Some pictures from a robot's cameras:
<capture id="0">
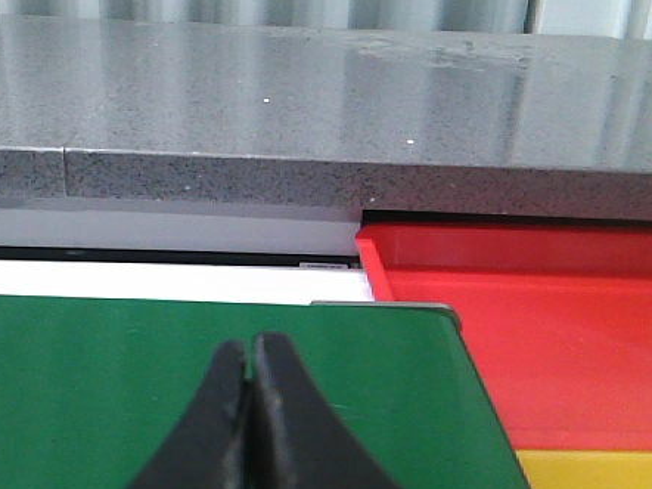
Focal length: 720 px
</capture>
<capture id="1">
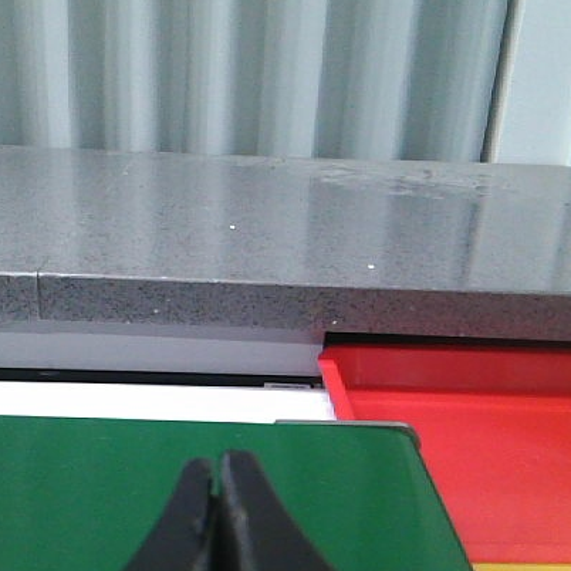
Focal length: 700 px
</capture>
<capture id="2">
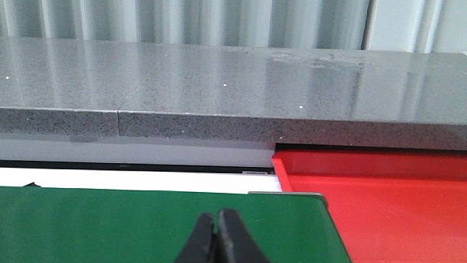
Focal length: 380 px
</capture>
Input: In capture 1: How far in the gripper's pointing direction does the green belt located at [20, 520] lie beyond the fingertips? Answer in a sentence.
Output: The approach depth from the fingertips to the green belt located at [20, 520] is about 15.6 cm.
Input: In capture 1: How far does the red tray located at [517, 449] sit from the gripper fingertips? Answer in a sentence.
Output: The separation between the fingertips and the red tray located at [517, 449] measures 43.1 cm.
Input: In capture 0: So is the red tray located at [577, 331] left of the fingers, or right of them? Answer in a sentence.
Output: To line up with the red tray located at [577, 331], the gripper must shift right.
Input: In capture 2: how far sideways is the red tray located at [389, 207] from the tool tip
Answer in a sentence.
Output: Lining my fingers up with the red tray located at [389, 207] takes a sideways move of 21.5 cm right.
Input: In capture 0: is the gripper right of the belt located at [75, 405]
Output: Yes
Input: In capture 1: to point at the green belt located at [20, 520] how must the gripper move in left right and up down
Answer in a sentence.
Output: To point right at the green belt located at [20, 520], I need to shift 8.8 cm left and 11.8 cm down.
